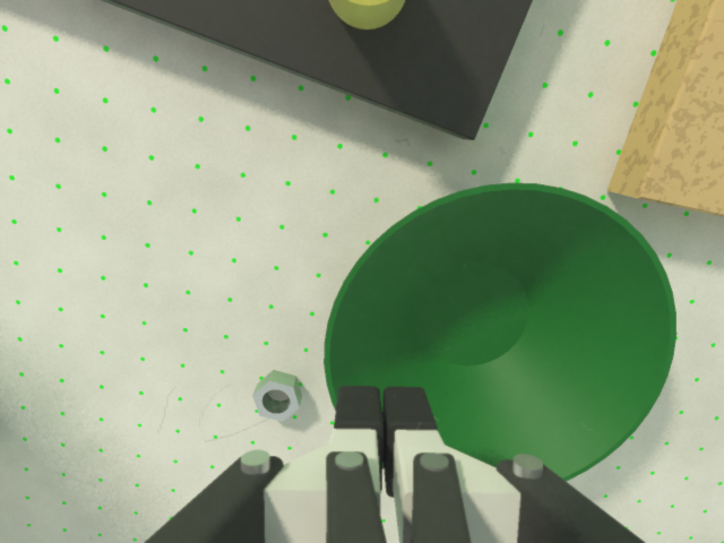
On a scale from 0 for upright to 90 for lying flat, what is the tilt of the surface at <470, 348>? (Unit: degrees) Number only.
90
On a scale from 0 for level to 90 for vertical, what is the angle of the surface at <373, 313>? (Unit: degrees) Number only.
47
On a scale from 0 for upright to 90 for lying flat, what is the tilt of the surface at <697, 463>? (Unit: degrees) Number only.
90
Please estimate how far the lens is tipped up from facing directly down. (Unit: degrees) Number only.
18
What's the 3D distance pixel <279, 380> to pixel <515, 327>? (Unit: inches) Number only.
3.6
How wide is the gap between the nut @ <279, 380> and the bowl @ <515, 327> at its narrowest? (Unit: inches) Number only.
1.2
